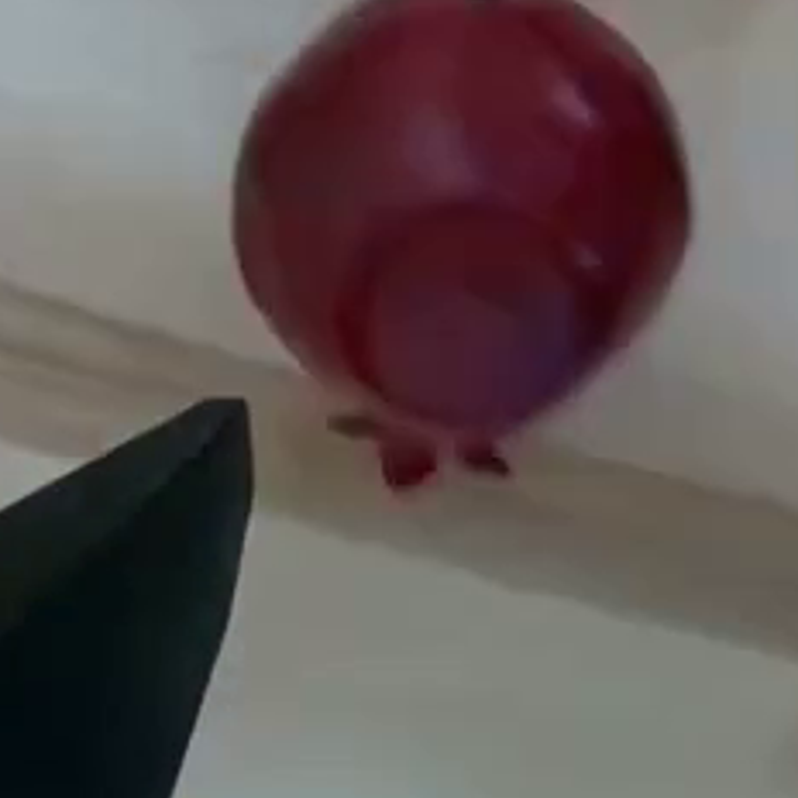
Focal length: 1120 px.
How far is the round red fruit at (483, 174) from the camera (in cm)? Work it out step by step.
Physical size: about 4.4 cm
Opposite edges: (303, 366), (617, 33)
Size in pixels = sqrt((617 - 303)^2 + (366 - 33)^2) = 458 px
Depth = focal length * physical size / size in pixels = 1120 * 4.4 / 458 = 10.8 cm
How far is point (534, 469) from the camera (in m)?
0.145
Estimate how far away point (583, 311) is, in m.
0.101
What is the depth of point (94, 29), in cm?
13.5
